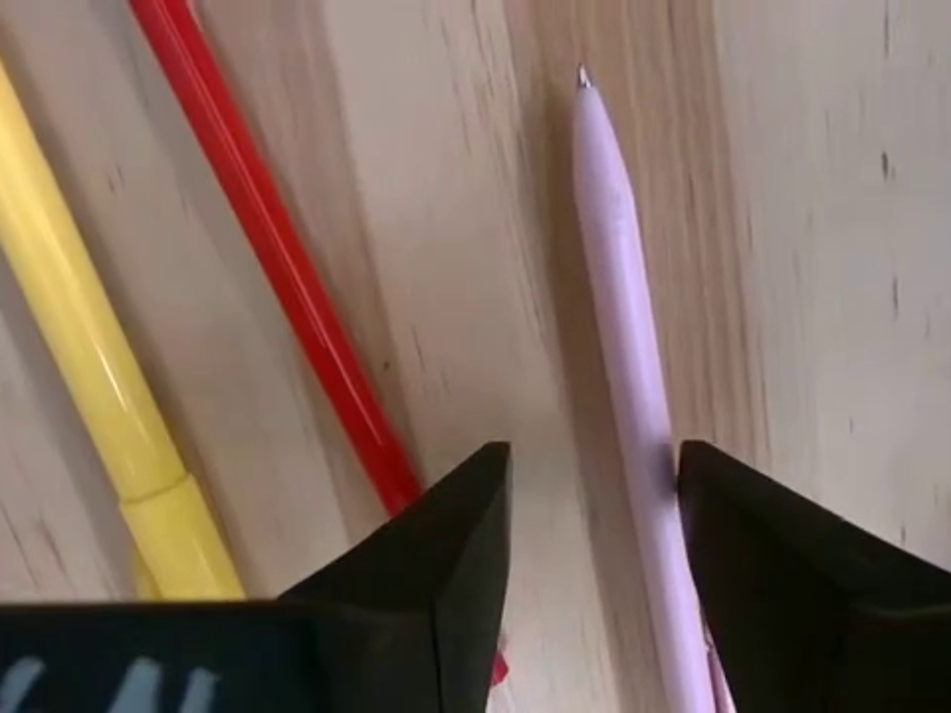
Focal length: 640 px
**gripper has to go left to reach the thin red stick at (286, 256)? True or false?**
True

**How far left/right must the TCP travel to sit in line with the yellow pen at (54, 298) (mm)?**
Left 84 millimeters

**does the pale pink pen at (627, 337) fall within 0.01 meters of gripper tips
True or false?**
False

